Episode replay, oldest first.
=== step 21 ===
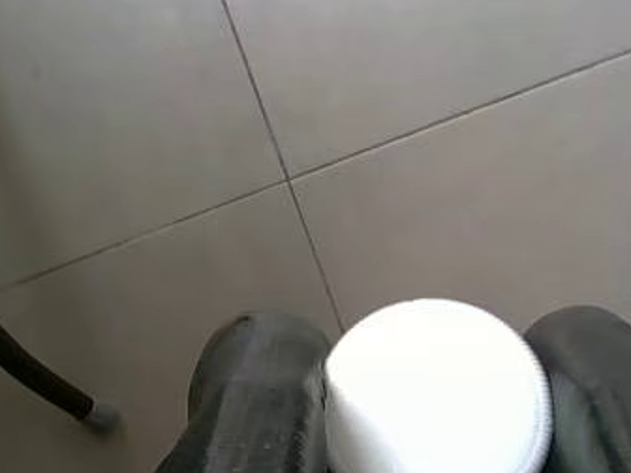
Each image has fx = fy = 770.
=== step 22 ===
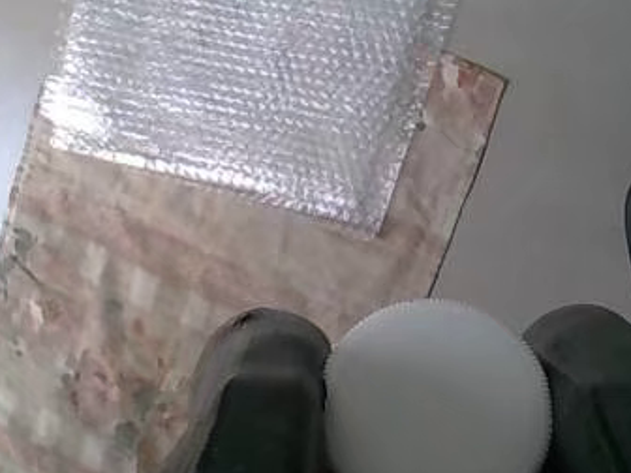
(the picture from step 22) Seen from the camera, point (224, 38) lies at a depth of 25.4 inches.
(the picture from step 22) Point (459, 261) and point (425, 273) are 1.2 inches apart.
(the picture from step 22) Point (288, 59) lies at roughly 24.9 inches from the camera.
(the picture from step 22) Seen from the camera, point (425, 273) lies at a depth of 25.0 inches.
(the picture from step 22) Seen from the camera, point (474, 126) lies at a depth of 23.9 inches.
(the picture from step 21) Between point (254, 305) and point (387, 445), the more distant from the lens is point (254, 305).
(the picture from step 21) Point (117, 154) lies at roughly 27.3 inches from the camera.
